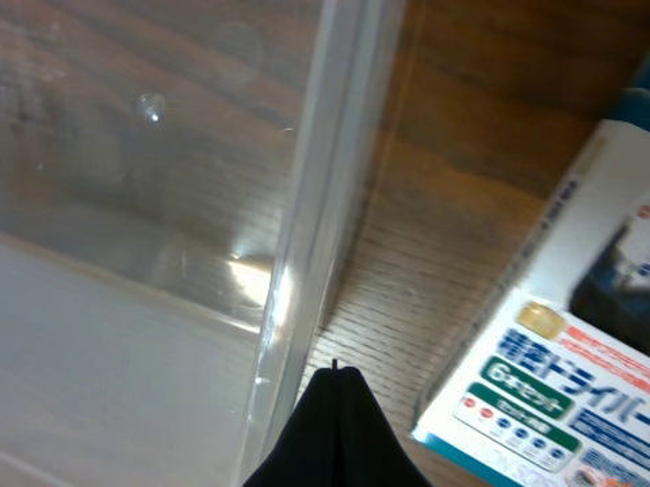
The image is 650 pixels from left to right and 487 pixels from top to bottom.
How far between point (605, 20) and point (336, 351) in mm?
146

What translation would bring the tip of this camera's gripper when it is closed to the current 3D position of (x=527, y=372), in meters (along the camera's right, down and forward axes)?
(0.063, 0.007, 0.043)

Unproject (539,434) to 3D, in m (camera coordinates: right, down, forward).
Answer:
(0.071, 0.063, 0.142)

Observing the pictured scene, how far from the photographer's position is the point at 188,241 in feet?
0.617

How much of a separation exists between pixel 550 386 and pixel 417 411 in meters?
0.048

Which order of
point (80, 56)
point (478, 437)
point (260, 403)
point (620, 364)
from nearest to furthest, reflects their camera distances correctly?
point (620, 364) < point (478, 437) < point (80, 56) < point (260, 403)

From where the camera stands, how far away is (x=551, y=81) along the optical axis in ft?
0.437

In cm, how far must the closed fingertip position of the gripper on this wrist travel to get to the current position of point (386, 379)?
9.0

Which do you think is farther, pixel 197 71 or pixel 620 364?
pixel 197 71

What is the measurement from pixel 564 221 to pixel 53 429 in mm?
278

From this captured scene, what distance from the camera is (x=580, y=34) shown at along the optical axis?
12.8 cm

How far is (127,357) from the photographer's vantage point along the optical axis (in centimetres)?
21.7

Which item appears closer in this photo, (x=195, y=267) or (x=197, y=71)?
(x=197, y=71)

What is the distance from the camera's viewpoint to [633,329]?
0.126m

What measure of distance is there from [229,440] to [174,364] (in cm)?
4.6

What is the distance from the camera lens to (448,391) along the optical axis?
149 millimetres

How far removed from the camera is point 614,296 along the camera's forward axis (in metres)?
0.125

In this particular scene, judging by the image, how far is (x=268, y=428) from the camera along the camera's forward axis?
20.6cm

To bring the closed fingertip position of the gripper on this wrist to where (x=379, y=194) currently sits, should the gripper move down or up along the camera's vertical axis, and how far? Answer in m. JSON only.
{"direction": "up", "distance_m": 0.052}

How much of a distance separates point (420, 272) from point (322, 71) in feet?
0.264

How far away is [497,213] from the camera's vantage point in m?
0.149

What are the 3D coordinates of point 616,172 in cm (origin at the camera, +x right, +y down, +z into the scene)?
(7.9, -1.9, 11.6)

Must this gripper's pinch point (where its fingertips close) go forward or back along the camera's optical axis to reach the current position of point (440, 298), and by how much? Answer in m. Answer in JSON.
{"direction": "forward", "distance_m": 0.068}

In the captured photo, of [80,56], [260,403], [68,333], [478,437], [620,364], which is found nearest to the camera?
[620,364]

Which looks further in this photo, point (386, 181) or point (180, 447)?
point (180, 447)

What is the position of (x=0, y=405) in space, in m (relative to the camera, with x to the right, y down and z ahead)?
(-0.188, 0.094, 0.256)

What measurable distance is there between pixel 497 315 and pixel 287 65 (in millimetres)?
111
